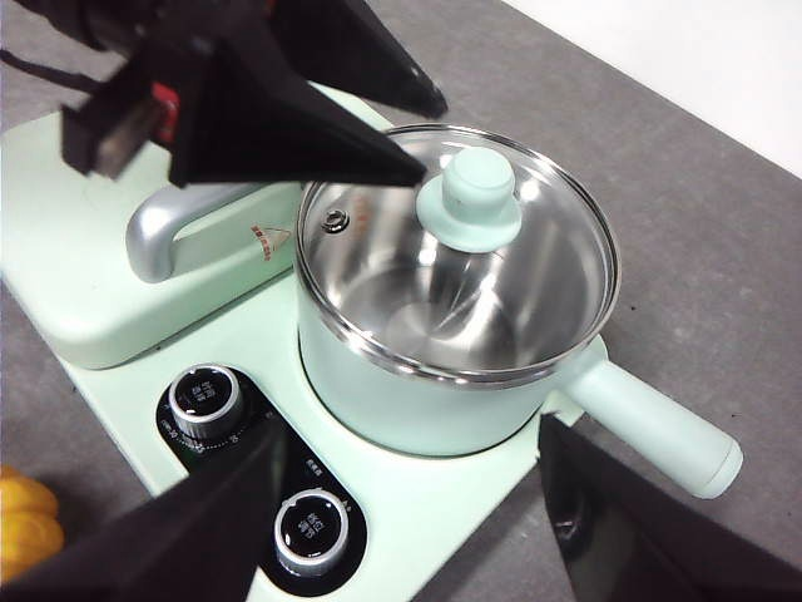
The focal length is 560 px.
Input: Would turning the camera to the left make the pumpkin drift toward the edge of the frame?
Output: No
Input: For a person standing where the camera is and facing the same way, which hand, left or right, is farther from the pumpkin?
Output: Right
